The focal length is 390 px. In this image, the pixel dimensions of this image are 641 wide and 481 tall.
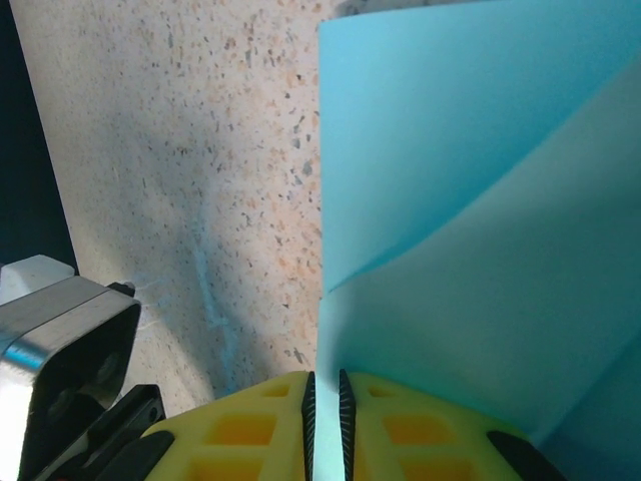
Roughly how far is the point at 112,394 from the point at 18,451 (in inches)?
1.52

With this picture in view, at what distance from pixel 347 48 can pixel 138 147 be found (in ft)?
0.52

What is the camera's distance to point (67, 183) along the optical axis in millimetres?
438

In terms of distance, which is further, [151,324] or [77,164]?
[77,164]

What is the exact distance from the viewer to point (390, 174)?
70mm

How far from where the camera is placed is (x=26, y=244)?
53.9 cm

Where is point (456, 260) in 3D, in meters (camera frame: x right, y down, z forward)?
(0.022, 0.002, 0.063)

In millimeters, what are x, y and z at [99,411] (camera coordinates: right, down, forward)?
(-72, 54, 126)

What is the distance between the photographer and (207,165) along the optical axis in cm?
13.9

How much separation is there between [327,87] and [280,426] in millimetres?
64

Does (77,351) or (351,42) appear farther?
(77,351)

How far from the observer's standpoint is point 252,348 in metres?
0.15

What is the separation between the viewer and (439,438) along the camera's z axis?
66mm

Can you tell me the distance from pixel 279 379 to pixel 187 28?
11.4 cm

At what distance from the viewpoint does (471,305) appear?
0.06 metres

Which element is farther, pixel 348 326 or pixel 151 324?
pixel 151 324

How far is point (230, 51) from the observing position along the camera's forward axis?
0.360 ft

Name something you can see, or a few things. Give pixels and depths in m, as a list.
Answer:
- paper (481,200): 0.058 m
